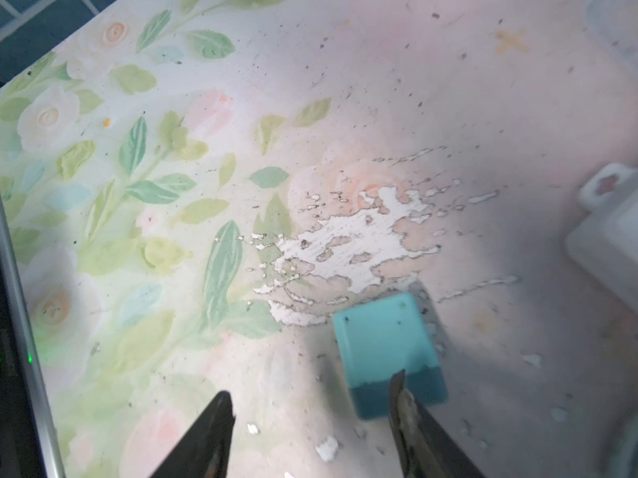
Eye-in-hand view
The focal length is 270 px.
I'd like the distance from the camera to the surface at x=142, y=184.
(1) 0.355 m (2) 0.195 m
2
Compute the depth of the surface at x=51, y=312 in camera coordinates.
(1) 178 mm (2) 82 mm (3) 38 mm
1
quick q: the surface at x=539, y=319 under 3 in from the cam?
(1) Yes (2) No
2
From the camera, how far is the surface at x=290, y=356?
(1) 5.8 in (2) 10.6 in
1
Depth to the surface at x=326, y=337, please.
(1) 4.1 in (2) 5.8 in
2
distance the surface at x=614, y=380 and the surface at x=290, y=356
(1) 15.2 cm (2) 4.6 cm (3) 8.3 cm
1
